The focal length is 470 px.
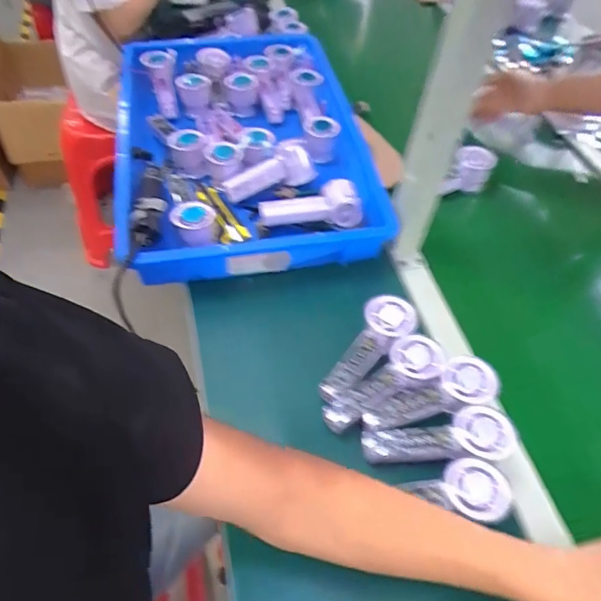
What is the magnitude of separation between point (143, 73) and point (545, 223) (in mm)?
848

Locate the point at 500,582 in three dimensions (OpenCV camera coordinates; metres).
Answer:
(0.162, 0.228, 0.381)

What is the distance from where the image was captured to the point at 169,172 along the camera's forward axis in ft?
2.60

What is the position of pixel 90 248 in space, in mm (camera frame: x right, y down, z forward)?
(-829, -204, 1859)

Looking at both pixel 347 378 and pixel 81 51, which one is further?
pixel 81 51

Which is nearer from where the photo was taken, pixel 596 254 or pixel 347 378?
pixel 347 378

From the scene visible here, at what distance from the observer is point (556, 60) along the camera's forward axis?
1125mm

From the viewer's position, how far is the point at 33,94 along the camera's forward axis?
211.6 centimetres

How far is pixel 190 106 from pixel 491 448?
2.597 ft

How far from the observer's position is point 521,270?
948 mm

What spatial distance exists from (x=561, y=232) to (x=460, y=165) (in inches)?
11.34

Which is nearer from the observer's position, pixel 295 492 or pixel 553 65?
pixel 295 492

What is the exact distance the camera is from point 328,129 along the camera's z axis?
0.81m

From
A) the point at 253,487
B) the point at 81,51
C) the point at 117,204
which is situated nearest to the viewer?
the point at 253,487

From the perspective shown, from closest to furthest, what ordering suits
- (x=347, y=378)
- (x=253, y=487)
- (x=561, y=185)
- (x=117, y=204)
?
(x=253, y=487) → (x=347, y=378) → (x=117, y=204) → (x=561, y=185)

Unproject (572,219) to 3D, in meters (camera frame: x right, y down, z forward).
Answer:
(0.513, -0.153, 0.888)

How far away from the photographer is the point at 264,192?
75.9cm

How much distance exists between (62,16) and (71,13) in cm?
11.2

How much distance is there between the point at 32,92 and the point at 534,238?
218.6 cm

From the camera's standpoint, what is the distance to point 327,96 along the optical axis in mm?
902

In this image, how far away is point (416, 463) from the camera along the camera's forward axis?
506mm

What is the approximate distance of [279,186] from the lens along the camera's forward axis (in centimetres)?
76.9

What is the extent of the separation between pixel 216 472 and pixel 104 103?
1270mm
